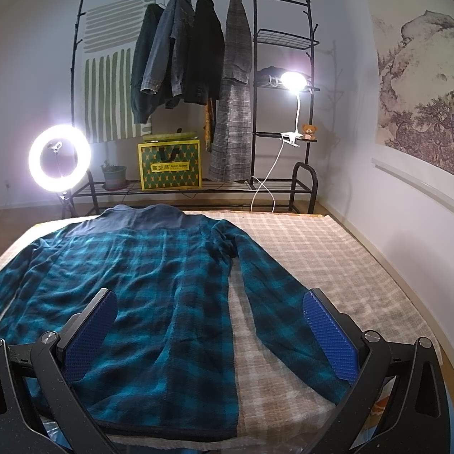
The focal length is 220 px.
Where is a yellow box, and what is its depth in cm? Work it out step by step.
Pixel: (169, 165)
Edges: (139, 164), (200, 160)
Size in pixels = √((200 − 139)² + (164 − 160)²) = 61 px
True size ≈ 33.2 cm
Distance from the camera = focal length × true size ÷ size in pixels = 220 × 33.2 ÷ 61 = 119.7 cm
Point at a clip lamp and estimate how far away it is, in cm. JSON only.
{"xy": [291, 81], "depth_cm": 77.4}
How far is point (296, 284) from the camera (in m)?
0.425
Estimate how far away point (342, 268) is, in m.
0.477
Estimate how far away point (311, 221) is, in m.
0.712
